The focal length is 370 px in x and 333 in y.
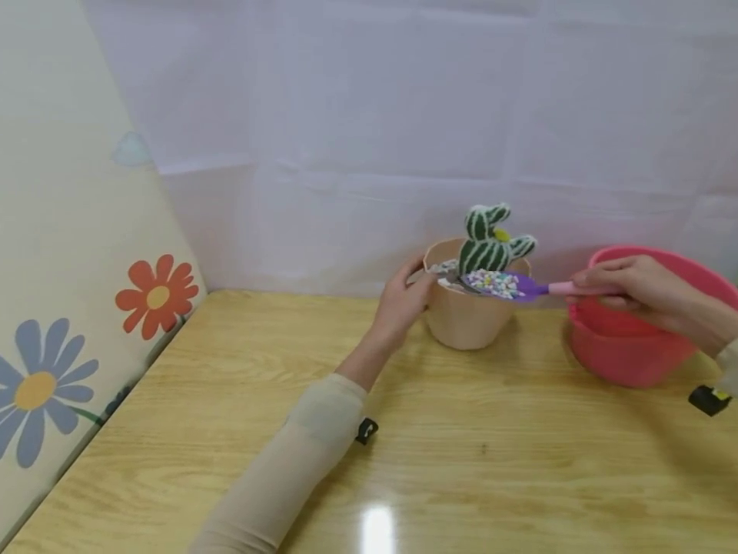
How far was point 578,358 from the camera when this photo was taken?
23.30 inches

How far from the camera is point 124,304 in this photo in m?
0.58

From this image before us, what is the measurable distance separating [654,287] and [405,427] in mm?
369

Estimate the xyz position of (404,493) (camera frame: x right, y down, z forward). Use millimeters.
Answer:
(43, 283, 444)

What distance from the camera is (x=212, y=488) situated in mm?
461

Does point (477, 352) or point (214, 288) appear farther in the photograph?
point (214, 288)

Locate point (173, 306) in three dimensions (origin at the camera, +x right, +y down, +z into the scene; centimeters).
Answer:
(-31.8, 5.3, 67.4)

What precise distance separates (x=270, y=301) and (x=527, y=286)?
47.1cm

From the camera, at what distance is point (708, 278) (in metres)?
0.47

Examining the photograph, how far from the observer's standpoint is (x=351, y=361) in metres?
0.45

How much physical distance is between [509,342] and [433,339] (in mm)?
134

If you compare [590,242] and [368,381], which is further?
[590,242]

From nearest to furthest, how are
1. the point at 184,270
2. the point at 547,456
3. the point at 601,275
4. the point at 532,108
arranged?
the point at 601,275 < the point at 547,456 < the point at 532,108 < the point at 184,270

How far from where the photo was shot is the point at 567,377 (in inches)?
22.37

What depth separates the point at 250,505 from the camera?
1.256 feet

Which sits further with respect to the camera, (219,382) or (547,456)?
(219,382)

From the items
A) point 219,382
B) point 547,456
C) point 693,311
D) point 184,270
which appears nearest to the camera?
point 693,311

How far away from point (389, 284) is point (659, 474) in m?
0.45

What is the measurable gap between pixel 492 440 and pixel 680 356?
28.3 cm

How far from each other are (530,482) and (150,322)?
0.60 meters

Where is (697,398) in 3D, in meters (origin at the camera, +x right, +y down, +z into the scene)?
(0.354, 0.145, 0.357)

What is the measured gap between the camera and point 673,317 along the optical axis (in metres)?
0.37

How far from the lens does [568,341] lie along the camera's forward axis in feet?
2.03
